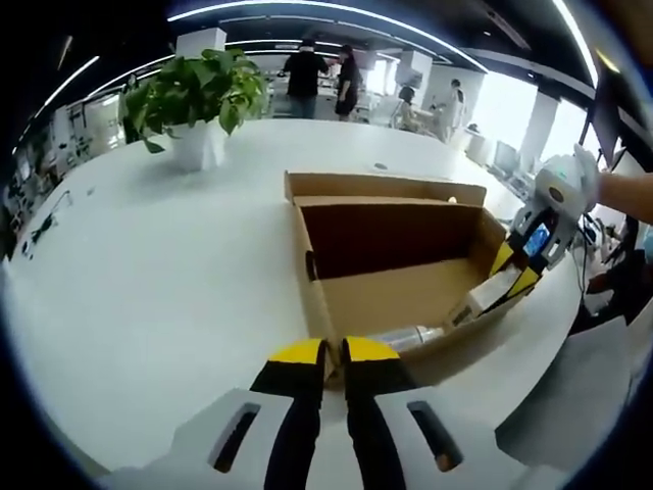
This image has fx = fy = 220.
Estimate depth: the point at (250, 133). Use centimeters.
68.2 cm
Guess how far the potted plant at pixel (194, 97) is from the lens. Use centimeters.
28.1 cm
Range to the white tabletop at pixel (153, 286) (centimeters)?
20.2 cm
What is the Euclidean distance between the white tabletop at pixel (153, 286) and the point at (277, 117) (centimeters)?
309.3 cm
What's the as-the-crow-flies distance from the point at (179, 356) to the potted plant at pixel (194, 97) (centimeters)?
43.5 cm
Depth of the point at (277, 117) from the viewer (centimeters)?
262.1 cm
